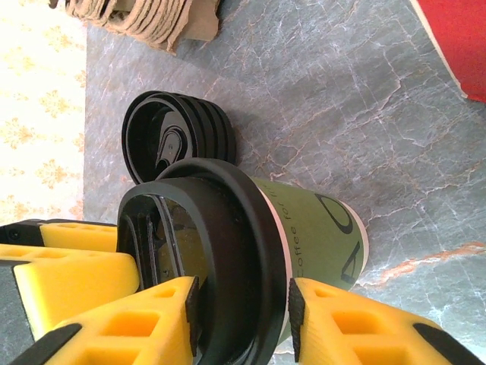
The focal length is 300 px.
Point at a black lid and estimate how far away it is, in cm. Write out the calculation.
Position in the image: (169, 128)
Edges: (121, 142), (227, 119)
Apparent size = √((227 - 121)² + (142 - 119)²) = 108 px
True size ≈ 9.6 cm
Depth = focal length × true size / apparent size = 300 × 9.6 / 108 = 26.7 cm
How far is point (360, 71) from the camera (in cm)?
18.6
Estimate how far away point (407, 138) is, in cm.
16.4
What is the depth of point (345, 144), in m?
0.190
